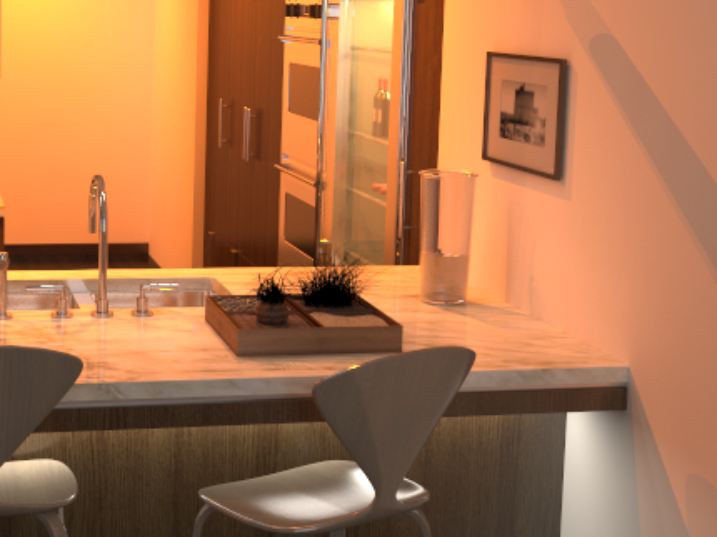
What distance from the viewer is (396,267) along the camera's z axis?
4.51 m

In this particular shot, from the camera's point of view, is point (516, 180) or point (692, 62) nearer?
point (692, 62)

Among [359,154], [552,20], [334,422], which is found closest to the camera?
[334,422]

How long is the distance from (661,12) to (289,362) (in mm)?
1105

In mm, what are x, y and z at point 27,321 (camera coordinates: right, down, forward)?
(-805, 128, 3570)

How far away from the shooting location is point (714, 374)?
9.93 feet

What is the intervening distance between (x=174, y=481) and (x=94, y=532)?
216 mm

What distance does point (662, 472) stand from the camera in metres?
3.24

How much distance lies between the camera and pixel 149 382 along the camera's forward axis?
3.06 meters

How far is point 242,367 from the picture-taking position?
3208 mm

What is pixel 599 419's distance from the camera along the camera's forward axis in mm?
3527

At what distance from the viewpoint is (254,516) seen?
118 inches

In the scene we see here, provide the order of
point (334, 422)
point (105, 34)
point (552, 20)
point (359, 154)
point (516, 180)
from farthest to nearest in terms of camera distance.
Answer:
point (105, 34), point (359, 154), point (516, 180), point (552, 20), point (334, 422)

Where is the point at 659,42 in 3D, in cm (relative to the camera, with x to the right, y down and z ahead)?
(65, -49, 320)

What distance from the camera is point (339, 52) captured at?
562cm

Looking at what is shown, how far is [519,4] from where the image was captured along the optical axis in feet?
12.8

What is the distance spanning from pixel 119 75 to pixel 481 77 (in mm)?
5862

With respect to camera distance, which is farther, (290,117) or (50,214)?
(50,214)

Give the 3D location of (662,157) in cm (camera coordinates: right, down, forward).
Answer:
(65, -24, 320)

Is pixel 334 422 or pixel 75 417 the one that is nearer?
pixel 334 422

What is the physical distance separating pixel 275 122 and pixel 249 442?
338cm

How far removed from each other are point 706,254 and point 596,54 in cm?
67

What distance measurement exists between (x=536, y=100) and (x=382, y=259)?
1.52 metres
